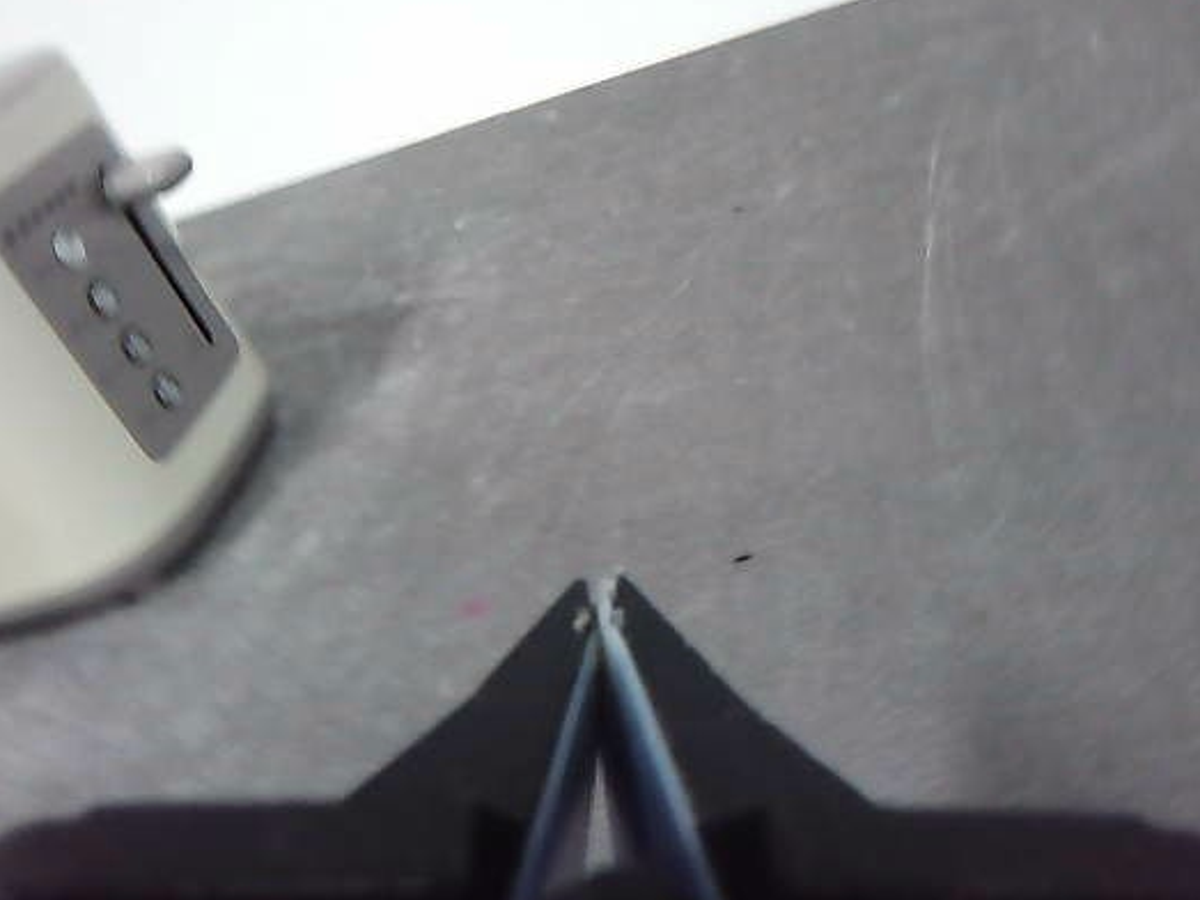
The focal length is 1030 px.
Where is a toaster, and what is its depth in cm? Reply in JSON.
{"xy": [60, 396], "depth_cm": 36.0}
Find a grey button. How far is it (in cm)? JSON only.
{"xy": [166, 391], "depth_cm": 40.1}
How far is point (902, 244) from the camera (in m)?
0.417
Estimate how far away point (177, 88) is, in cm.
77.3
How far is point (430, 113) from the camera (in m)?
0.768
